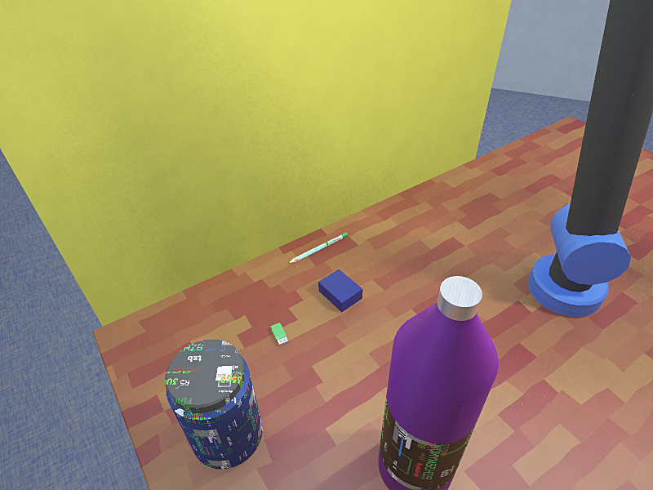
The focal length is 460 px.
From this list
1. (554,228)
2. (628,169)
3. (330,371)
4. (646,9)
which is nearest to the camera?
(646,9)

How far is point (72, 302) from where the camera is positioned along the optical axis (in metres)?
1.813

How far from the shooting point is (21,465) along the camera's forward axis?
4.458 ft

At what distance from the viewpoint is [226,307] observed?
73.5 centimetres

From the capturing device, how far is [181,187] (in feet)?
3.130

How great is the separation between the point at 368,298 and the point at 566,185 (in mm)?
515

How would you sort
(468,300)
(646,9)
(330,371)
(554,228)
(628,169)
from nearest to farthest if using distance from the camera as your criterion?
1. (468,300)
2. (646,9)
3. (628,169)
4. (330,371)
5. (554,228)

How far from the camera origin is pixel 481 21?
1167mm

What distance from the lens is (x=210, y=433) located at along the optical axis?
48.5 centimetres

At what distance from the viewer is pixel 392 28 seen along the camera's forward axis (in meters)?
1.025

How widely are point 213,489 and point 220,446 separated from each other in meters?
0.071

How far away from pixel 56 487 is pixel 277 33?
1.347 meters

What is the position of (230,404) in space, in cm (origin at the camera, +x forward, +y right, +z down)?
(47.3, -9.8, 16.2)

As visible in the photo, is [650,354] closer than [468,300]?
No

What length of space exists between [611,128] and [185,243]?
32.75 inches

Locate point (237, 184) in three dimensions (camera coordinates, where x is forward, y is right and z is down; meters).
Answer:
(1.031, -0.197, -0.133)

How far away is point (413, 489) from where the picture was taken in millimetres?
495

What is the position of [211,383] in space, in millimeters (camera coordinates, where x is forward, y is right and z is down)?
(471, -116, 140)

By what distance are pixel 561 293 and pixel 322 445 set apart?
417 millimetres

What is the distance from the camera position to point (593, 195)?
0.587 meters

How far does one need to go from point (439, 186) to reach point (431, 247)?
0.188 meters

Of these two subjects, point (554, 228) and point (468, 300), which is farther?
point (554, 228)
